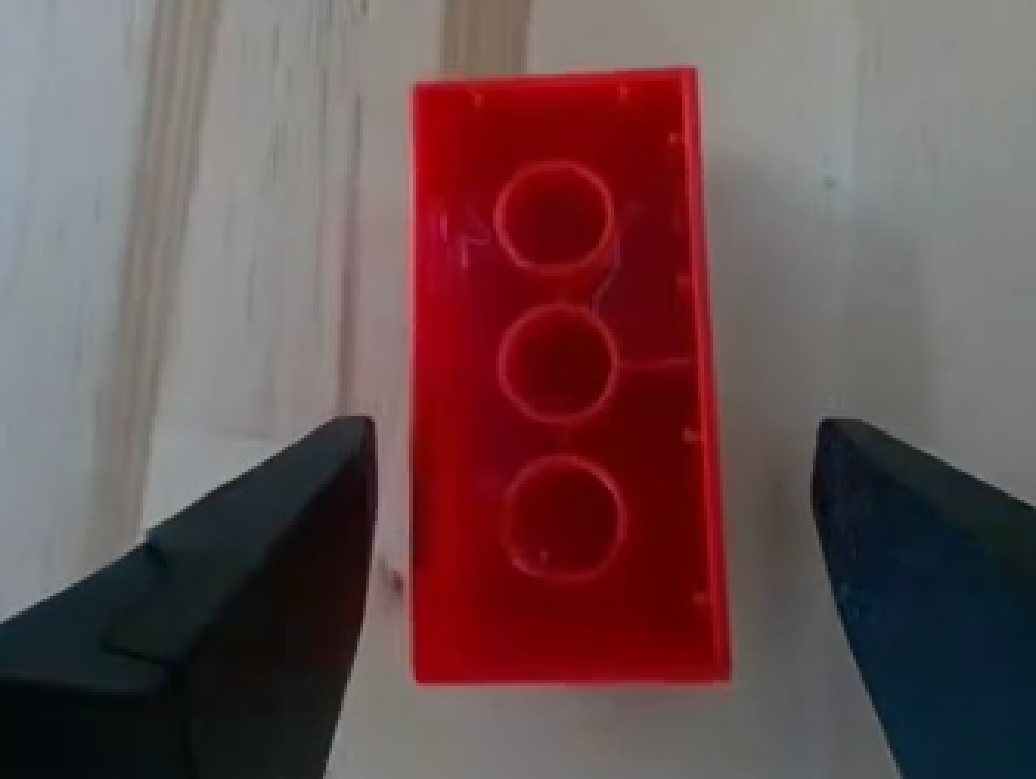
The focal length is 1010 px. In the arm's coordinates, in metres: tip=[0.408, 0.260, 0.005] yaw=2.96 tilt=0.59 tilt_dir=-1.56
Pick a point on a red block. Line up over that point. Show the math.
Red block: pixel (562, 411)
Going straight down, the gripper lands at: (615, 470)
Offset right in the image ≈ -0.005 m
Offset up in the image ≈ 0.006 m
Image right, in the arm's axes = (cos(yaw), sin(yaw)) = (cos(2.96), sin(2.96)) = (-0.984, 0.181)
Image up, in the arm's axes = (-sin(yaw), cos(yaw)) = (-0.181, -0.984)
Move = offset right × image right + offset up × image up = -0.005 × (-0.984, 0.181) + 0.006 × (-0.181, -0.984) = (0.004, -0.007) m
Goal = tip + move = (0.408, 0.260) + (0.004, -0.007) = (0.412, 0.253) m
Length of the move = √(0.004² + (-0.007)²) = 0.008 m
Lined up before moving (within 0.02 m)? 0.008 < 0.02, so yes
